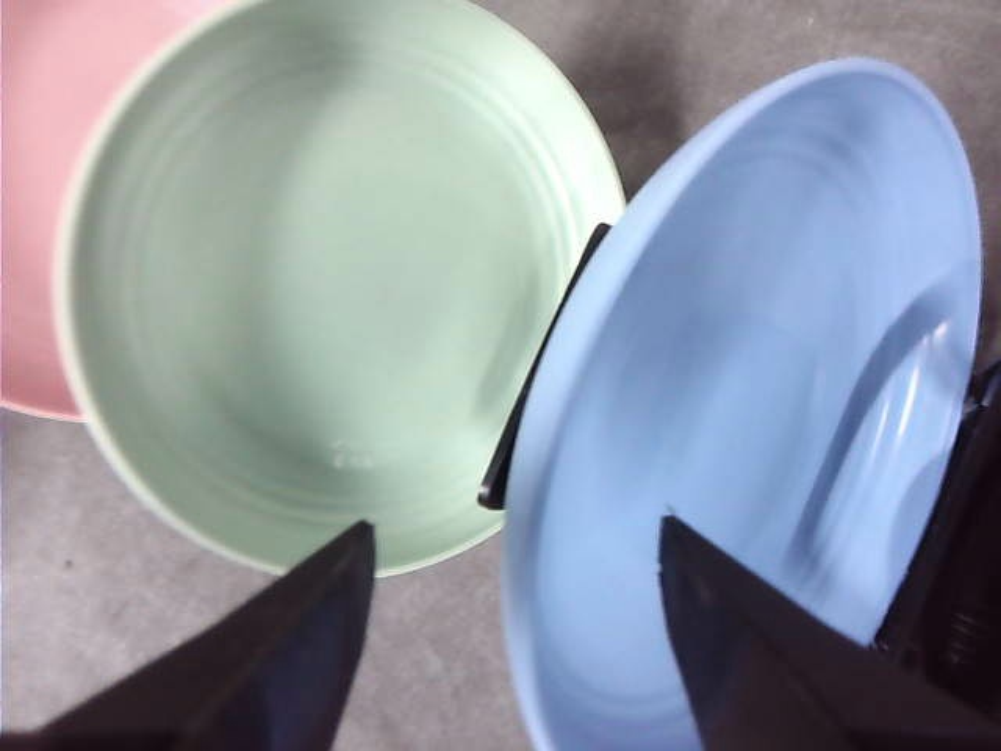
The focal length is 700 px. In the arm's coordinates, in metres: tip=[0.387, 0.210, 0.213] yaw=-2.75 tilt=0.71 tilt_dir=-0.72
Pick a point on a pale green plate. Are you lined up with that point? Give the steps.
Pale green plate: pixel (338, 204)
Spot straight below the gripper: (526, 543)
Gap right in the picture ≈ -0.093 m
Gap up in the picture ≈ 0.116 m
Picture right, in the arm's axes = (cos(yaw), sin(yaw)) = (cos(-2.75), sin(-2.75)) = (-0.924, -0.382)
Picture up, in the arm's axes = (-sin(yaw), cos(yaw)) = (0.382, -0.924)
Move = gap right × picture right + gap up × picture up = -0.093 × (-0.924, -0.382) + 0.116 × (0.382, -0.924) = (0.130, -0.072) m
Goal = tip + move = (0.387, 0.210) + (0.130, -0.072) = (0.517, 0.138) m
Length of the move = √(0.130² + (-0.072)²) = 0.149 m
Lined up (within 0.02 m)? 0.149 ≥ 0.02, so no
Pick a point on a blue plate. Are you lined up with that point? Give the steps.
Blue plate: pixel (756, 366)
Spot straight below the gripper: (526, 543)
Gap right in the picture ≈ 0.040 m
Gap up in the picture ≈ 0.053 m
Picture right, in the arm's axes = (cos(yaw), sin(yaw)) = (cos(-2.75), sin(-2.75)) = (-0.924, -0.382)
Picture up, in the arm's axes = (-sin(yaw), cos(yaw)) = (0.382, -0.924)
Move = gap right × picture right + gap up × picture up = 0.040 × (-0.924, -0.382) + 0.053 × (0.382, -0.924) = (-0.017, -0.064) m
Goal = tip + move = (0.387, 0.210) + (-0.017, -0.064) = (0.370, 0.146) m
Length of the move = √((-0.017)² + (-0.064)²) = 0.066 m
Lined up (within 0.02 m)? 0.066 ≥ 0.02, so no
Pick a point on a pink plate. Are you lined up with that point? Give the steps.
Pink plate: pixel (71, 50)
Spot straight below the gripper: (526, 543)
Gap right in the picture ≈ -0.214 m
Gap up in the picture ≈ 0.197 m
Picture right, in the arm's axes = (cos(yaw), sin(yaw)) = (cos(-2.75), sin(-2.75)) = (-0.924, -0.382)
Picture up, in the arm's axes = (-sin(yaw), cos(yaw)) = (0.382, -0.924)
Move = gap right × picture right + gap up × picture up = -0.214 × (-0.924, -0.382) + 0.197 × (0.382, -0.924) = (0.273, -0.100) m
Goal = tip + move = (0.387, 0.210) + (0.273, -0.100) = (0.660, 0.110) m
Length of the move = √(0.273² + (-0.100)²) = 0.291 m
Lined up (within 0.02 m)? 0.291 ≥ 0.02, so no
